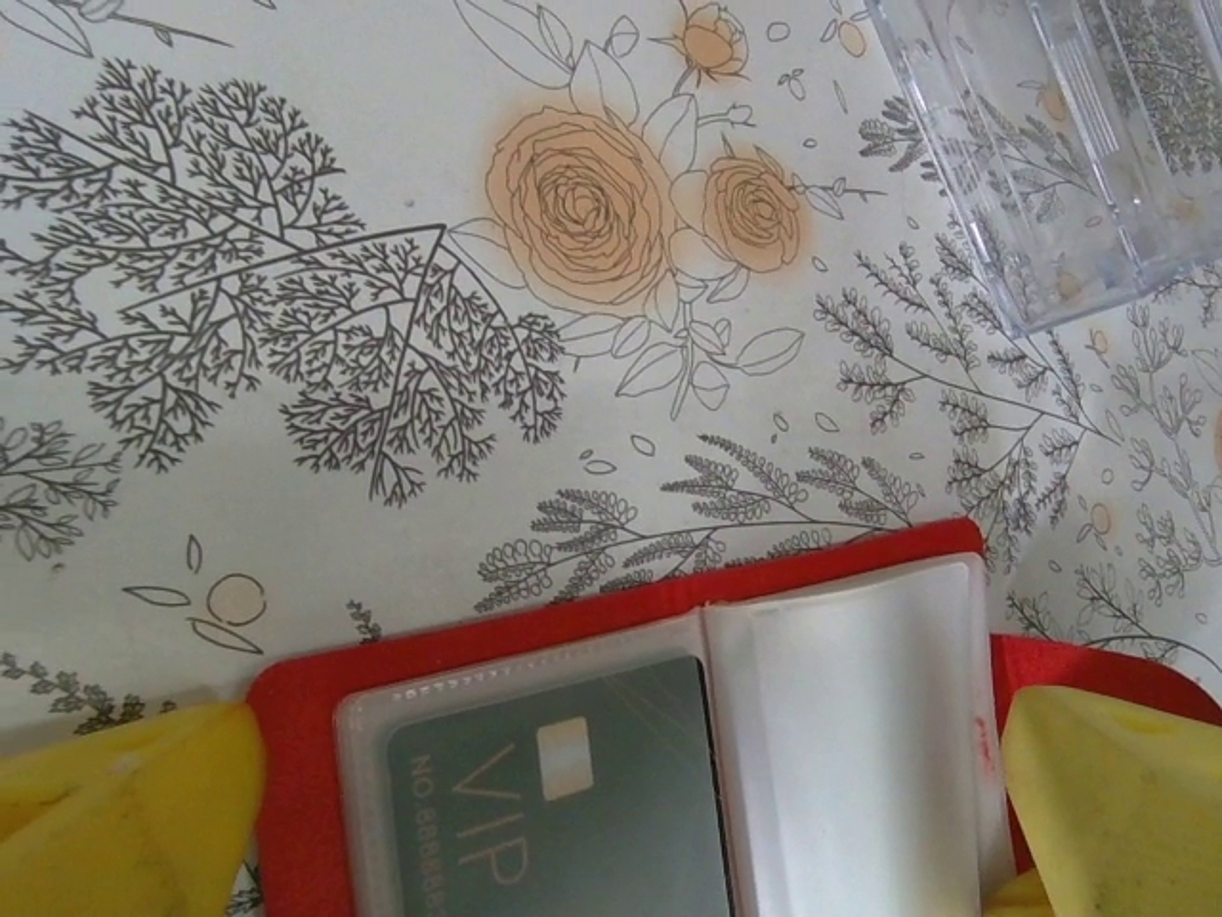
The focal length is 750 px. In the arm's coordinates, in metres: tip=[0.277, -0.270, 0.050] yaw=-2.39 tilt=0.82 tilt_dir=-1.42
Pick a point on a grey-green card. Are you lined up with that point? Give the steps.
Grey-green card: at (562, 801)
Where the gripper would land if lowered straight down: (553, 711)
Error right in the image: about 0.002 m
Error up in the image: about -0.013 m
Image right, in the arm's axes = (cos(yaw), sin(yaw)) = (cos(-2.39), sin(-2.39)) = (-0.731, -0.683)
Image up, in the arm's axes = (-sin(yaw), cos(yaw)) = (0.683, -0.731)
Move = error right * image right + error up * image up = 0.002 * (-0.731, -0.683) + (-0.013) * (0.683, -0.731) = (-0.010, 0.008) m
New position = tip + move = (0.277, -0.270) + (-0.010, 0.008) = (0.267, -0.262) m
Length of the move = sqrt((-0.010)^2 + 0.008^2) = 0.013 m
Lined up (within 0.02 m)? 0.013 < 0.02, so yes
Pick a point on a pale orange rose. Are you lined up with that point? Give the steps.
Pale orange rose: at (579, 186)
Where the gripper would land if lowered straight down: (553, 711)
Error right in the image: about 0.009 m
Error up in the image: about 0.094 m
Image right, in the arm's axes = (cos(yaw), sin(yaw)) = (cos(-2.39), sin(-2.39)) = (-0.731, -0.683)
Image up, in the arm's axes = (-sin(yaw), cos(yaw)) = (0.683, -0.731)
Move = error right * image right + error up * image up = 0.009 * (-0.731, -0.683) + 0.094 * (0.683, -0.731) = (0.058, -0.075) m
New position = tip + move = (0.277, -0.270) + (0.058, -0.075) = (0.335, -0.345) m
Length of the move = sqrt(0.058^2 + (-0.075)^2) = 0.095 m
Lined up (within 0.02 m)? 0.095 >= 0.02, so no
